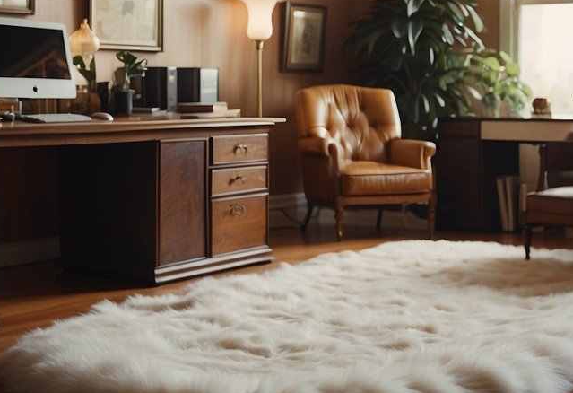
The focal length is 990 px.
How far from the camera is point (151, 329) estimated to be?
342cm

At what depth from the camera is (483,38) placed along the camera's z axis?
268 inches

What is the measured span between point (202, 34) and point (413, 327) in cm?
300

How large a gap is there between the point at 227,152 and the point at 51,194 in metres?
0.97

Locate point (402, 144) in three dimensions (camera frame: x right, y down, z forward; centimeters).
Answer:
(72, -32, 609)

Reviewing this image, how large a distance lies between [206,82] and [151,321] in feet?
6.75

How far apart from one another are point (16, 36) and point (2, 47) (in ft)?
0.32

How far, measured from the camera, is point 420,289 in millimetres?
4238

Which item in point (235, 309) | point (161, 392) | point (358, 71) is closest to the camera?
point (161, 392)

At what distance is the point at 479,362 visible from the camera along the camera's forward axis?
2871 millimetres

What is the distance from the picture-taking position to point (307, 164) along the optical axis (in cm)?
600

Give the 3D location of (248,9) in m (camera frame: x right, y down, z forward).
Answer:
(-0.23, -1.15, 6.05)

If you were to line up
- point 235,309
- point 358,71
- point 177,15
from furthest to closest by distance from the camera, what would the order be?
point 358,71 → point 177,15 → point 235,309

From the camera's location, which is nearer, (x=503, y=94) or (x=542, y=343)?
(x=542, y=343)

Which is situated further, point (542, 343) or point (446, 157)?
point (446, 157)

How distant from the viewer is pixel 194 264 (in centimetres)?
474

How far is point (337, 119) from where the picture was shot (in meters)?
6.15

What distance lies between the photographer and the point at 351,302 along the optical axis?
157 inches

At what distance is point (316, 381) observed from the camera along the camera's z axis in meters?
2.74

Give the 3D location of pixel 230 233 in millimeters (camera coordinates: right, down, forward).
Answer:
(-277, 184, 4961)

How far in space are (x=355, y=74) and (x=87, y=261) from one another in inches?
109

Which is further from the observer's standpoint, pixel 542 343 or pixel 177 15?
pixel 177 15

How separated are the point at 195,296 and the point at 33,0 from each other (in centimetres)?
189
